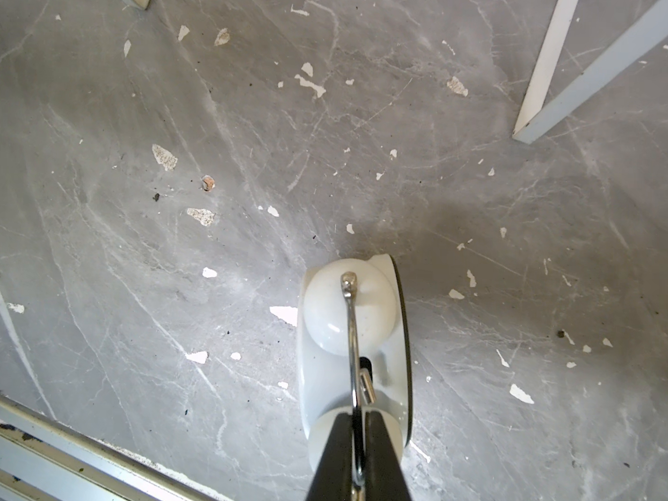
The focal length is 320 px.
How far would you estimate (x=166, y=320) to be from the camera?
229 millimetres

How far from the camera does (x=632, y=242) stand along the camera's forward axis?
0.191 metres

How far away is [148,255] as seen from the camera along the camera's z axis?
23.2 cm

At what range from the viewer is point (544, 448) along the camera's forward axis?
195 mm

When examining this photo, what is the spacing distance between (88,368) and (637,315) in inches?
14.45

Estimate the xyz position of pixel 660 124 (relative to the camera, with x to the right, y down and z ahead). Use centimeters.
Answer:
(20.8, -7.5, 19.0)

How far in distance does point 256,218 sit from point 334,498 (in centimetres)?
17.9

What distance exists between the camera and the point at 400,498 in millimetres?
63

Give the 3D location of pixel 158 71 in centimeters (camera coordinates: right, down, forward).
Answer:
(-12.5, -11.9, 23.4)

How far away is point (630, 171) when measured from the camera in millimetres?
192

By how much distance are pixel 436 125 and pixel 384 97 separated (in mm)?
39

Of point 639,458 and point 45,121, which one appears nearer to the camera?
point 639,458

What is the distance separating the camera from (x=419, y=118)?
0.210 meters

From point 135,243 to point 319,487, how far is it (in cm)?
22.1

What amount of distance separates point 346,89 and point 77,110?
0.196 metres

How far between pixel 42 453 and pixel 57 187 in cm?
17.7

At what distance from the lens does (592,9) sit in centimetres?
19.7

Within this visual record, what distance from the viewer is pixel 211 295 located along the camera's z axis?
22.5 centimetres

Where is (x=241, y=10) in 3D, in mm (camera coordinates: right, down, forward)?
(-65, -158, 227)
